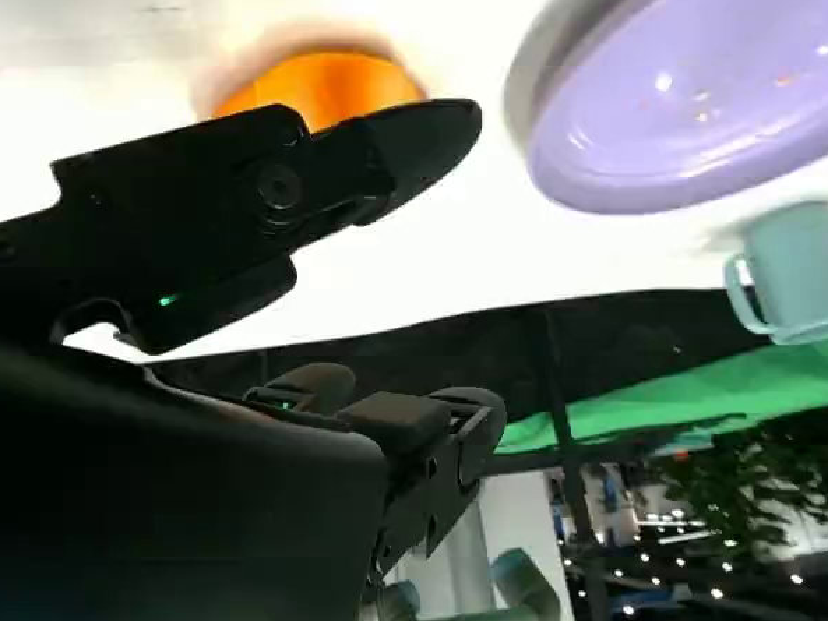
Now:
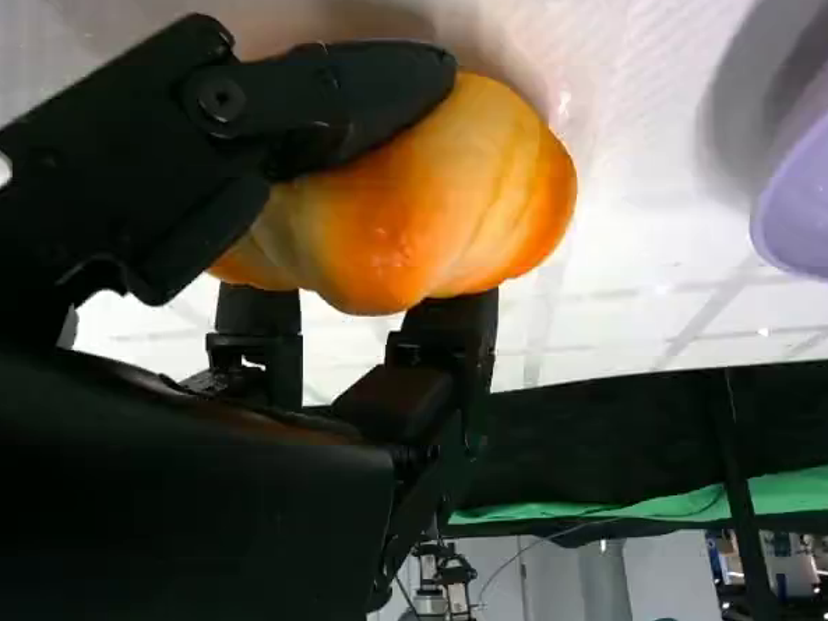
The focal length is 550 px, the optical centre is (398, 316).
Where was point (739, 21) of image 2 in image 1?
[512, 54]
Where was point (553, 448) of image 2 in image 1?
[419, 392]
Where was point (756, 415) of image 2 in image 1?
[572, 355]
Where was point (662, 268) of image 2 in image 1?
[490, 210]
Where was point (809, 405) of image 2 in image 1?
[608, 345]
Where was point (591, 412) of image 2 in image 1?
[448, 361]
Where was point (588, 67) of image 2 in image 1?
[439, 71]
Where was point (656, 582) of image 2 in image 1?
[508, 527]
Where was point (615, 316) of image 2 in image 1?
[461, 251]
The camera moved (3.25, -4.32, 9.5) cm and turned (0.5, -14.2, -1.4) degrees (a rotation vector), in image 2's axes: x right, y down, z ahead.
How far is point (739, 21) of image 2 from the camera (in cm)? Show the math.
Same point in image 1: (512, 54)
Lens distortion: small
Corrected for the turn = (512, 54) rotated by (-0.5, 14.2, 1.4) degrees = (671, 42)
Parallax in x = 671 - 739 = -68 px
Pixels from centre = 671 - 398 = 273 px
Depth = (focal length * move right - pixels from centre * move ahead) / parallax = (550 * 3.25 - 273 * 9.5) / (-68) = (1787.5 - 2593.5) / (-68) = -806 / (-68) = 11.9 cm
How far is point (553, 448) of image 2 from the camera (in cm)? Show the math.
Same point in image 1: (419, 392)
Lens distortion: small
Corrected for the turn = (419, 392) rotated by (-0.5, 14.2, 1.4) degrees = (558, 402)
Parallax in y = 402 - 448 = -46 px
Pixels from centre = 402 - 316 = 86 px
Depth = (focal length * move down - pixels from centre * move ahead) / parallax = (550 * (-4.32) - 86 * 9.5) / (-46) = (-2376 - 817) / (-46) = -3193 / (-46) = 69.4 cm
